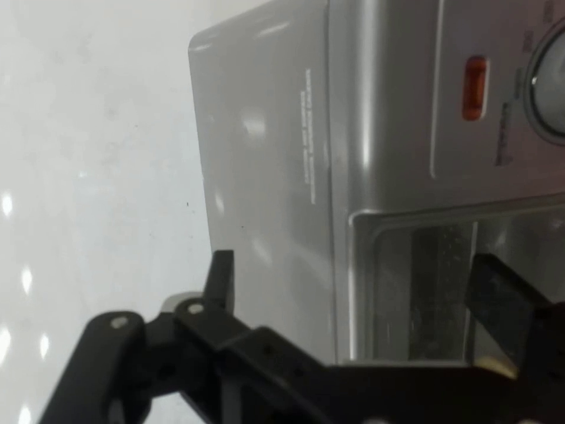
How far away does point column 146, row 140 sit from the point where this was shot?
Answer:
~37.9 cm
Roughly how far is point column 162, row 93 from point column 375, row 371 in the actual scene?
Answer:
~33.8 cm
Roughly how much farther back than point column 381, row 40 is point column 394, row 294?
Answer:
~3.9 cm
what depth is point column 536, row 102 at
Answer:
~15.1 cm
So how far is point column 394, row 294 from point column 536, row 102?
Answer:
~8.6 cm
